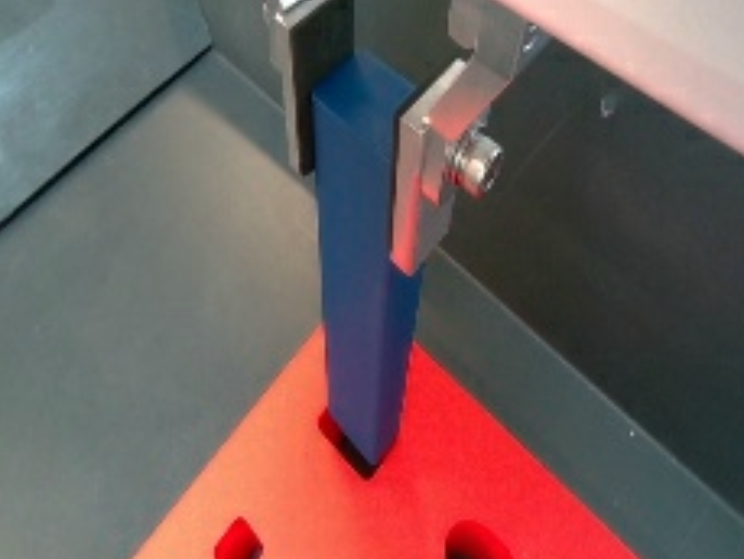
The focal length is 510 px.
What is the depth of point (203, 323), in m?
0.341
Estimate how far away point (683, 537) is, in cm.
27.0
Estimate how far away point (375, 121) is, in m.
0.129
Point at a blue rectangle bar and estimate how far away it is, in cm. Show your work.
Pixel: (368, 310)
Edge pixels: (359, 57), (380, 459)
Span in pixels = sqrt((380 - 359)**2 + (459 - 57)**2) = 403 px
Actual span ~ 14.6 cm
Depth = focal length * actual span / span in pixels = 510 * 14.6 / 403 = 18.5 cm
